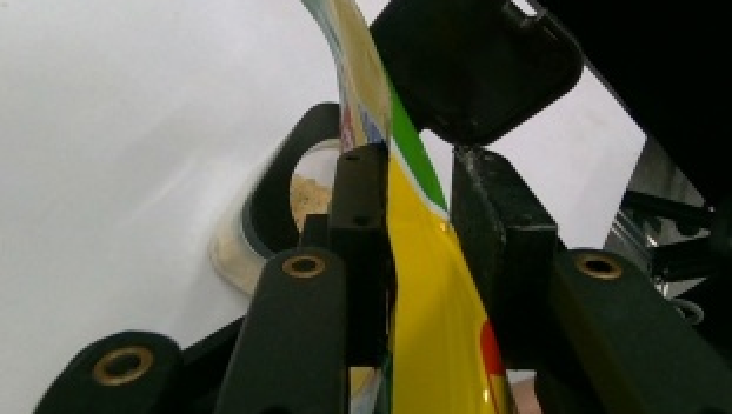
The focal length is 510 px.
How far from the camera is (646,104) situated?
1.31 meters

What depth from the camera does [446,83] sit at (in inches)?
8.26

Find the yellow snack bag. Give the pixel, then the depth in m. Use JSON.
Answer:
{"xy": [434, 297], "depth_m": 0.077}

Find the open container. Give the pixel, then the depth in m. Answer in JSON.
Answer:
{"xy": [274, 210], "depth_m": 0.197}

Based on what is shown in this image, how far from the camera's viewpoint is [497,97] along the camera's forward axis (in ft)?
0.68

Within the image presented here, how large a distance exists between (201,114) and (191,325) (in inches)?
4.39

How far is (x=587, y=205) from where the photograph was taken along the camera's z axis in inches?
15.87

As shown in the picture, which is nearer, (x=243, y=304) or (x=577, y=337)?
(x=577, y=337)

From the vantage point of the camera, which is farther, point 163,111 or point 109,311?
point 163,111

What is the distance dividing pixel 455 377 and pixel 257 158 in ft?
0.77

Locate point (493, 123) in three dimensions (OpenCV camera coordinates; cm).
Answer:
(5.4, -3.6, 21.6)

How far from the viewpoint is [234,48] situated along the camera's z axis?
296 mm

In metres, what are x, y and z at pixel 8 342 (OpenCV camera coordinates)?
(-0.148, 0.056, 0.213)

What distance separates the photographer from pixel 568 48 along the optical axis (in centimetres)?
18.0

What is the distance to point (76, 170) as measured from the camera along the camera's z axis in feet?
0.79

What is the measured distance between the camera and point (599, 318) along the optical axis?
0.07m

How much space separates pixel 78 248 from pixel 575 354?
0.23 metres

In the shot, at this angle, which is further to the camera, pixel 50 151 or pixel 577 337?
pixel 50 151

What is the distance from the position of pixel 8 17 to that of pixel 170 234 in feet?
0.43
